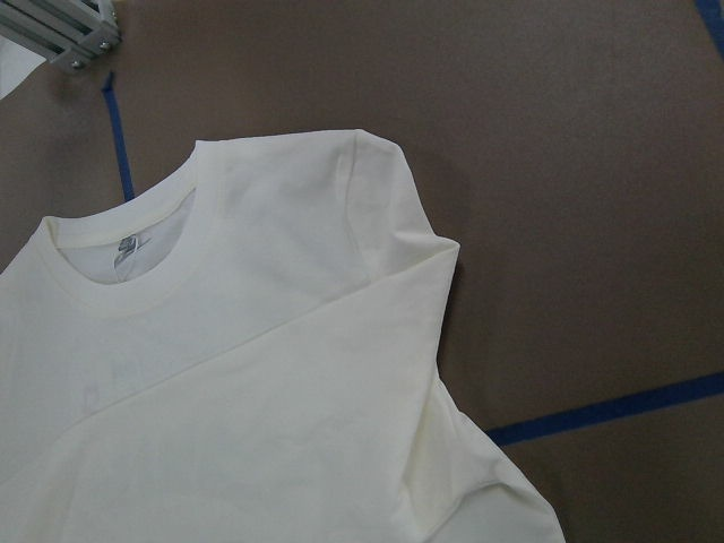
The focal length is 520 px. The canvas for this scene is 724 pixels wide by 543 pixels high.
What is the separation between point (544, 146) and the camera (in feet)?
0.978

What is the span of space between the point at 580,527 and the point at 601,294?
0.397 ft

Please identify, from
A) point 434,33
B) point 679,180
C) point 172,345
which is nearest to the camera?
point 679,180

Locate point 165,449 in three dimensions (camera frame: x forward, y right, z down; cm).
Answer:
(37.3, -14.1, 12.8)

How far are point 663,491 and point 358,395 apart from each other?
0.541 feet

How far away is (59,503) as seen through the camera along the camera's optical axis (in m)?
0.406

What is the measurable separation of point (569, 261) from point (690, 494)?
5.00 inches

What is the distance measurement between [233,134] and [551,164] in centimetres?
22.5

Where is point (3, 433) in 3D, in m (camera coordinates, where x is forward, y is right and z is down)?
(0.444, -0.306, 0.140)

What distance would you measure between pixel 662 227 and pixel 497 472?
0.504 feet

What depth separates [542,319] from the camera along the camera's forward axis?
288mm

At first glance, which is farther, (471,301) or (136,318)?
(136,318)

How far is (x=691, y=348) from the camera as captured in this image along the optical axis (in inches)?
10.19

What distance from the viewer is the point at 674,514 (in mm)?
254

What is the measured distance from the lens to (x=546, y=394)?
28.2 cm

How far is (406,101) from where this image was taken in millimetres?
335

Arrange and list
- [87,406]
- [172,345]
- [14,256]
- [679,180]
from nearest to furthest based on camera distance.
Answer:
[679,180] → [172,345] → [87,406] → [14,256]

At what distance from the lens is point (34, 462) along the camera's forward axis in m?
0.425

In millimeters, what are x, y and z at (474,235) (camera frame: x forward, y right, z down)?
(308, 65, -20)

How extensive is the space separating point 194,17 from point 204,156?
0.392 ft

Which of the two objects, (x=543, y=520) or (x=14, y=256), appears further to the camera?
(x=14, y=256)

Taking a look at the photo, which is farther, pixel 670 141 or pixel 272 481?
pixel 272 481

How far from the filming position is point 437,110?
32.6 cm
